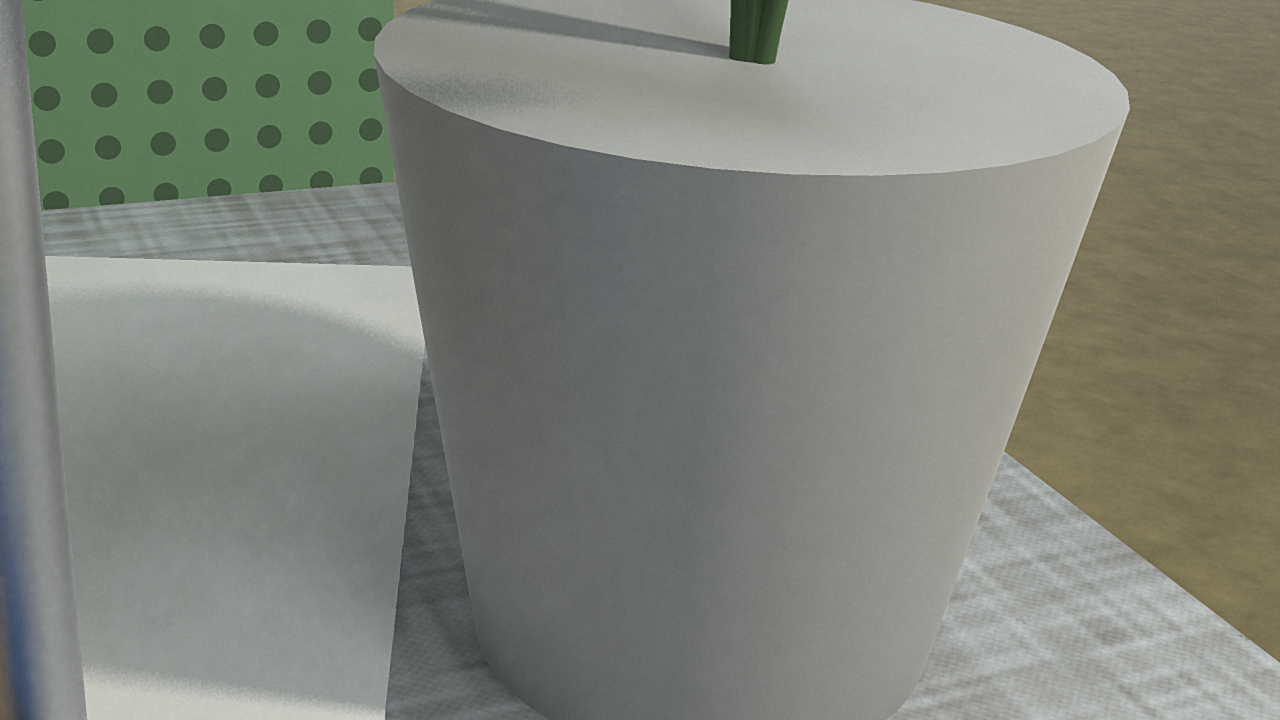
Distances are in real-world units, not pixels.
Query: What is the distance between the spot at pixel (815, 387) and the spot at pixel (507, 150), measured point to point?
Result: 0.052 m
Query: Which has the larger depth value, the spot at pixel (1239, 527) or the spot at pixel (815, 387)?
Result: The spot at pixel (1239, 527)
Query: what depth is the spot at pixel (674, 173) at
Result: 0.214 m
Query: Can you estimate how far the spot at pixel (1098, 460) is from the spot at pixel (674, 173)?
Result: 2.115 m
Query: Determine whether the spot at pixel (1033, 360) or the spot at pixel (1098, 460) is closer to the camera.
Result: The spot at pixel (1033, 360)
Query: In this picture, how far from the camera is the spot at pixel (437, 254)?
Result: 0.247 m
